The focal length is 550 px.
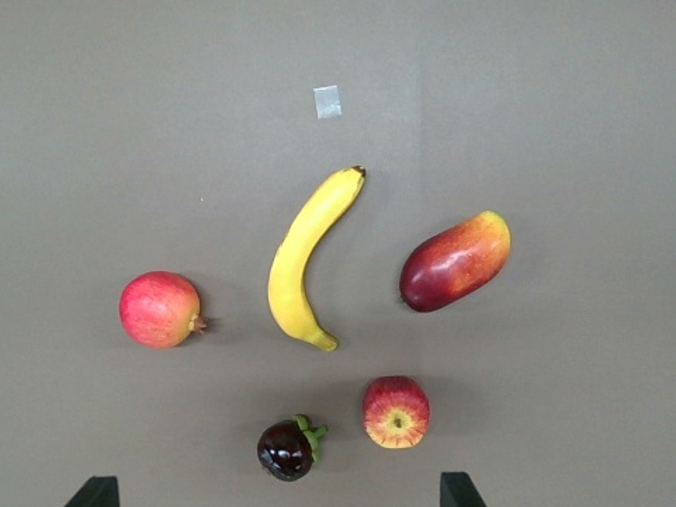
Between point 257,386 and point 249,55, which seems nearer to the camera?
point 249,55

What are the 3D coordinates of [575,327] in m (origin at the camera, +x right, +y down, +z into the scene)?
(0.244, 0.077, 0.566)

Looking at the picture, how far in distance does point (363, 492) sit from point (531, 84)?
46.0 cm

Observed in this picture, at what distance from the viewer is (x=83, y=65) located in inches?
21.73

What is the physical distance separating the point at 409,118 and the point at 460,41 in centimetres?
8.7

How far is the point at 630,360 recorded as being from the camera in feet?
1.861

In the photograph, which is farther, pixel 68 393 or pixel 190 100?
pixel 68 393

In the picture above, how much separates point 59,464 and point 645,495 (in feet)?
2.139

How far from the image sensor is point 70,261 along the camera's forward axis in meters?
0.574

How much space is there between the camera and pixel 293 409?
584 mm

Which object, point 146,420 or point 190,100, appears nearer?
point 190,100

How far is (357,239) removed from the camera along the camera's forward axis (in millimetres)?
563

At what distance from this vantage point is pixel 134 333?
0.519 m

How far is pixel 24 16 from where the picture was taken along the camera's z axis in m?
0.548

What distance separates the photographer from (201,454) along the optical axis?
23.34 inches

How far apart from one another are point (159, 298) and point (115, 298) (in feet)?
0.307

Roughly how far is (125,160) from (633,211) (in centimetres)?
51.6

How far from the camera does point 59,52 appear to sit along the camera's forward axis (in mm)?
551

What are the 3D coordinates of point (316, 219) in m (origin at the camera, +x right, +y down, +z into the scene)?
(-0.021, -0.032, 0.530)

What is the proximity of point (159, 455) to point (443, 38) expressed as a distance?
53.4 centimetres

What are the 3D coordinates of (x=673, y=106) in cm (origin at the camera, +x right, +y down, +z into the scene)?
(32.4, -14.2, 54.2)
